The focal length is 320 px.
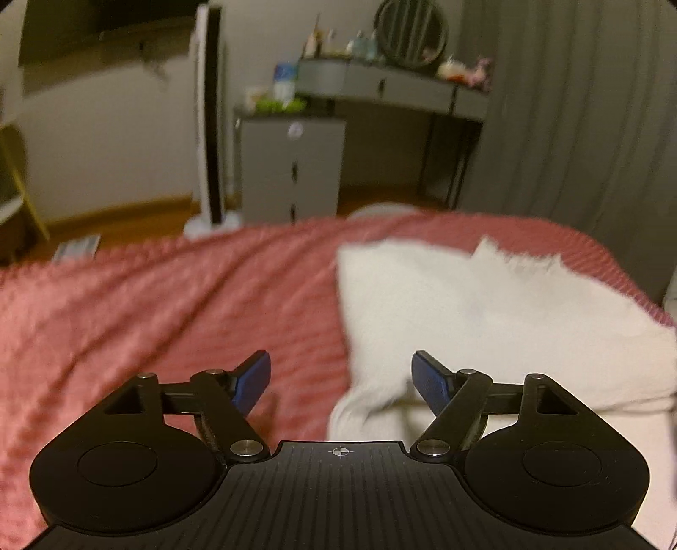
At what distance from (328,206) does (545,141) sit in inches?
38.58

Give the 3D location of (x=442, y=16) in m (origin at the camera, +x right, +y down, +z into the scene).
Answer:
(0.555, -1.398, 1.200)

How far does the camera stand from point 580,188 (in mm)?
930

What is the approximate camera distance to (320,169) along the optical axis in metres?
1.17

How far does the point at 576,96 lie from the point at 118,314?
146.1cm

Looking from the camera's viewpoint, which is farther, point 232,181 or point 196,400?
point 232,181

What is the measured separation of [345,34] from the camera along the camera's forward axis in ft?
3.76

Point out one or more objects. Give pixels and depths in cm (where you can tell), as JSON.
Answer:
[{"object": "grey drawer cabinet", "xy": [292, 169], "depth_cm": 112.6}, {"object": "round mirror", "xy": [412, 31]}, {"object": "white knit sweater", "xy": [465, 317], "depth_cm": 23.6}, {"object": "white tower fan", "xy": [210, 118], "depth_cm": 103.3}, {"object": "pink ribbed bedspread", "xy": [148, 321], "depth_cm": 20.7}]

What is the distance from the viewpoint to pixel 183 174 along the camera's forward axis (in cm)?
134.8

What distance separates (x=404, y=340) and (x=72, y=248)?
64.41 inches

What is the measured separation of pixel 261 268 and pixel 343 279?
83 millimetres

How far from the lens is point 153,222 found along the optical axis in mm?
1355

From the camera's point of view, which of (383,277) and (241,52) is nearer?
(383,277)

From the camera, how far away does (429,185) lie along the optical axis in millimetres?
1790

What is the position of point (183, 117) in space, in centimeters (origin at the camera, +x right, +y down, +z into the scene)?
(-72.0, -73.0, 119.5)

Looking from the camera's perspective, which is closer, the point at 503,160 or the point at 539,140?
the point at 539,140

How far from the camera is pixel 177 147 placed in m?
1.26

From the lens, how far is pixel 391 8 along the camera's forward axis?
43.83 inches
